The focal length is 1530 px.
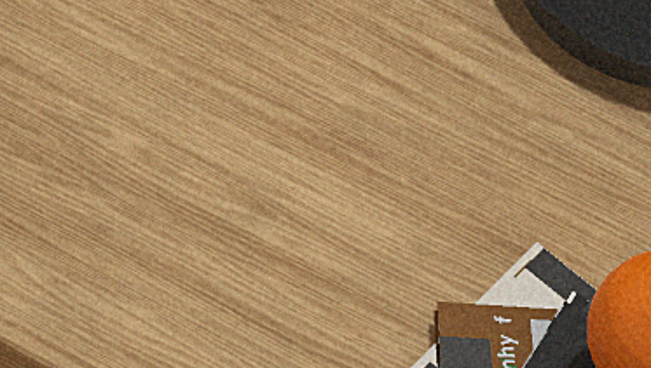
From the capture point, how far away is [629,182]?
97.4 centimetres

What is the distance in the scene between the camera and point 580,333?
845 millimetres

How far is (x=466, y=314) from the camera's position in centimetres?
86.7

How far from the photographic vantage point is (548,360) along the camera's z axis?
83.2cm

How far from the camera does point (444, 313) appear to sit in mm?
865

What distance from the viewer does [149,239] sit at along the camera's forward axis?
2.924 ft

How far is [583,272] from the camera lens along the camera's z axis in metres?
0.93

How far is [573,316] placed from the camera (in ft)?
2.79
